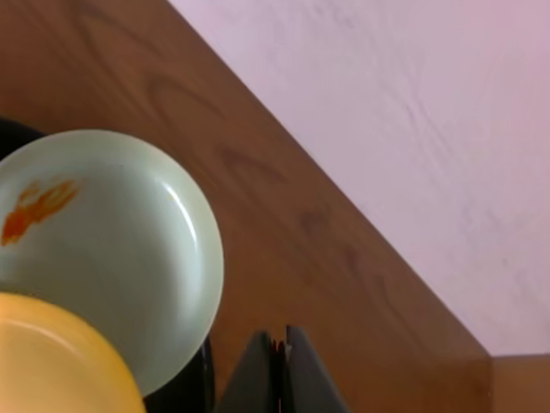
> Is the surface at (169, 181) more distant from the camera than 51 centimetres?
no
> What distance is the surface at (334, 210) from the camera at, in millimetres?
Approximately 606 millimetres.
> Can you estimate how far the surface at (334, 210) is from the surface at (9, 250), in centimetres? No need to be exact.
approx 40 centimetres
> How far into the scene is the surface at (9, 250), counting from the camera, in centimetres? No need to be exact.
29 centimetres from the camera.
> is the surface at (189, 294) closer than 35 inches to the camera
yes
